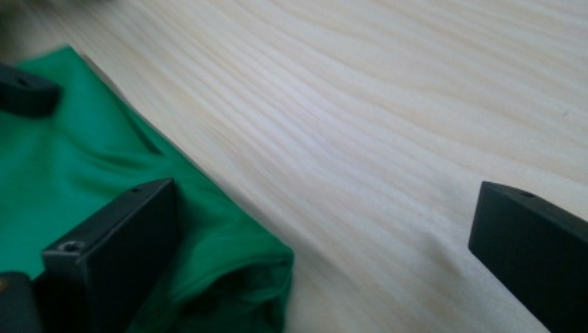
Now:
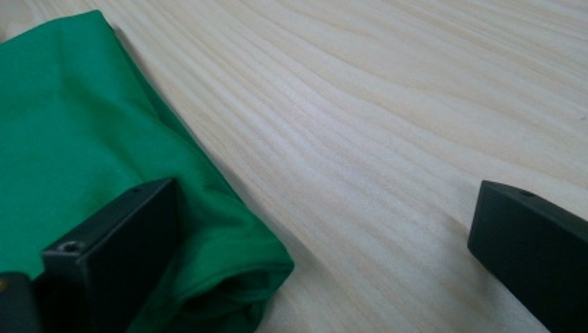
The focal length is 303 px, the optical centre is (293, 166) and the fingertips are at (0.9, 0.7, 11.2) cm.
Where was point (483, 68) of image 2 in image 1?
[475, 69]
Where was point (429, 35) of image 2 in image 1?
[424, 37]
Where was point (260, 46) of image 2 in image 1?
[264, 51]
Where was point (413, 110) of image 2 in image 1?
[413, 110]
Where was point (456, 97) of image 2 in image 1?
[452, 97]
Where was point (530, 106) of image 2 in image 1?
[518, 103]
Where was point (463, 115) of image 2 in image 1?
[459, 114]
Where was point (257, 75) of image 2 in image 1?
[263, 80]
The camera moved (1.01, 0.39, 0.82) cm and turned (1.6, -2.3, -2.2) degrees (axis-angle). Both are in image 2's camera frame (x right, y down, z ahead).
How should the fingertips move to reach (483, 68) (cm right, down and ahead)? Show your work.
Same point in image 1: (475, 69)
Lens distortion: small
Corrected for the turn = (475, 69) rotated by (-1.6, 2.3, 2.2) degrees = (494, 83)
Disparity in y = 83 - 68 = 15 px
Pixels from centre = 83 - 166 = -83 px
Depth = (focal length * move down - pixels from centre * move ahead) / disparity = (303 * 0.39 - (-83) * 0.82) / 15 = (118.17 - (-68.06)) / 15 = 186.23 / 15 = 12.4 cm
Right of the camera = (x - centre x) * depth / focal length = (483 - 293) * 12.4 / 303 = 7.8 cm
Down from the camera = (y - centre y) * depth / focal length = (68 - 166) * 12.4 / 303 = -4.0 cm
From the fingertips = (right, down, depth) - fingertips = (7.8, -4.0, 12.4) - (0.9, 0.7, 11.2) = (6.9, -4.7, 1.2) cm
Would closing now pinch that exact spot? no
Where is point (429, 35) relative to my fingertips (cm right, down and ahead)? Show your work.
Same point in image 1: (424, 37)
Lens distortion: small
Corrected for the turn = (424, 37) rotated by (-1.6, 2.3, 2.2) degrees = (442, 50)
Disparity in y = 50 - 35 = 15 px
Pixels from centre = 50 - 166 = -116 px
Depth = (focal length * move down - pixels from centre * move ahead) / disparity = (303 * 0.39 - (-116) * 0.82) / 15 = (118.17 - (-95.12)) / 15 = 213.29 / 15 = 14.2 cm
Right of the camera = (x - centre x) * depth / focal length = (429 - 293) * 14.2 / 303 = 6.4 cm
Down from the camera = (y - centre y) * depth / focal length = (35 - 166) * 14.2 / 303 = -6.1 cm
From the fingertips = (right, down, depth) - fingertips = (6.4, -6.1, 14.2) - (0.9, 0.7, 11.2) = (5.5, -6.8, 3.0) cm
Would closing now pinch that exact spot? no
